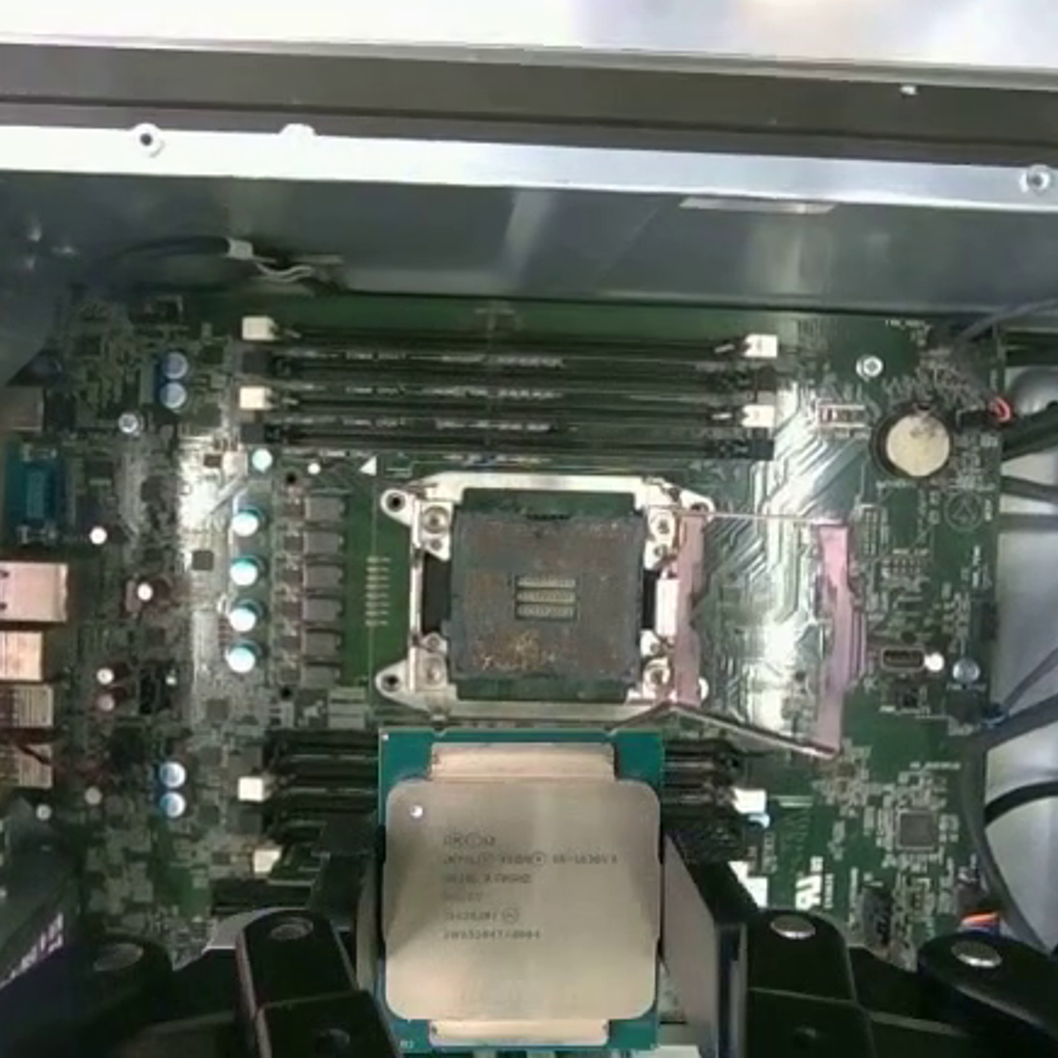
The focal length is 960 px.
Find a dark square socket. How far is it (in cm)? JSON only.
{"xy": [542, 598], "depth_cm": 29.8}
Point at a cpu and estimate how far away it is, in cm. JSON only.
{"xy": [522, 903], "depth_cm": 14.5}
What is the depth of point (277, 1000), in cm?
9.2
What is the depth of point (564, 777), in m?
0.15
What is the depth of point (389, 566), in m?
0.30
